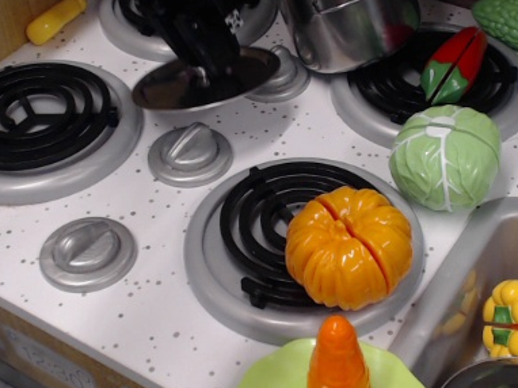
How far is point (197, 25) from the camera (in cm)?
49.2
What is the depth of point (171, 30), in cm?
52.4
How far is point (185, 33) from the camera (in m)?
0.499
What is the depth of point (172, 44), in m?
0.527
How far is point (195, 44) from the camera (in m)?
0.500
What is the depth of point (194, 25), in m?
0.491
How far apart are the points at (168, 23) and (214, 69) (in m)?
0.042
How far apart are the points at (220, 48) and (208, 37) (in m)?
0.021
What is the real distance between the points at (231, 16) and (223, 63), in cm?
5.3
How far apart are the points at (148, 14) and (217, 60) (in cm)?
5.1
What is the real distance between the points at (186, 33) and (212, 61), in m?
0.025
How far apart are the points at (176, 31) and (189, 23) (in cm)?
4.0
